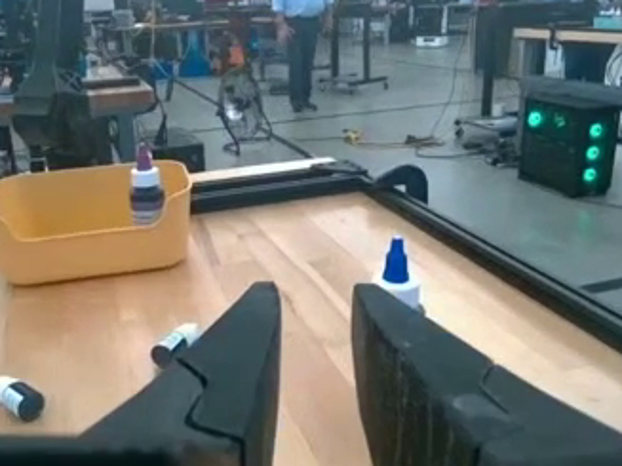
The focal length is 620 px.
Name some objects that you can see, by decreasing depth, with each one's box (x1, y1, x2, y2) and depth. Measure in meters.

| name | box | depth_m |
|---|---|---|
| black computer tower | [519, 93, 618, 198] | 3.325 |
| bottle with purple cap | [129, 145, 165, 226] | 0.595 |

